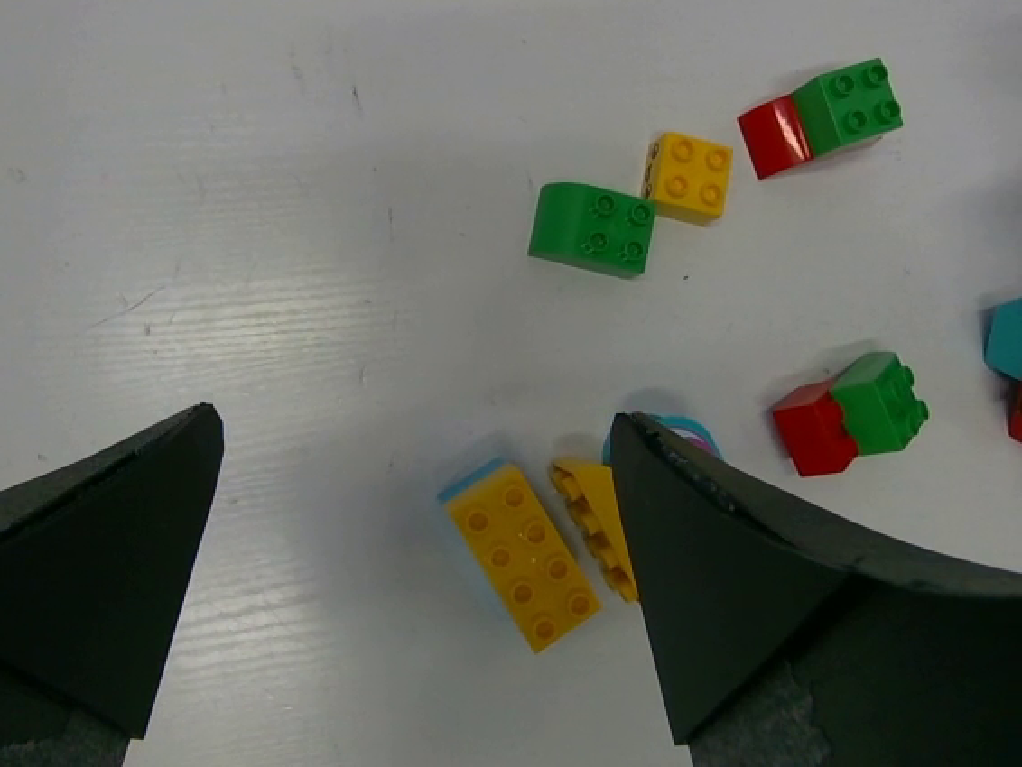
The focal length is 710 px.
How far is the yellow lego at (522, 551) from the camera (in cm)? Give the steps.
Actual size ≈ 3.1 cm
Edge pixels: (485, 575), (556, 531)
Apparent size = √((556 - 485)² + (575 - 531)²) = 84 px
Depth = focal length · actual size / apparent size = 710 · 3.1 / 84 = 26.2 cm
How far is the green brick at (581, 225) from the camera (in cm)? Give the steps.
Actual size ≈ 4.9 cm
Edge pixels: (536, 215), (649, 242)
Apparent size = √((649 - 536)² + (242 - 215)²) = 116 px
Depth = focal length · actual size / apparent size = 710 · 4.9 / 116 = 30.0 cm
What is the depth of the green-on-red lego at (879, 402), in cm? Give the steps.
Actual size ≈ 4.3 cm
Edge pixels: (860, 359), (900, 448)
Apparent size = √((900 - 860)² + (448 - 359)²) = 98 px
Depth = focal length · actual size / apparent size = 710 · 4.3 / 98 = 31.2 cm
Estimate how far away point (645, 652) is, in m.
0.308
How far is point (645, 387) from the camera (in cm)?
31.5
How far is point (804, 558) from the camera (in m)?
0.073
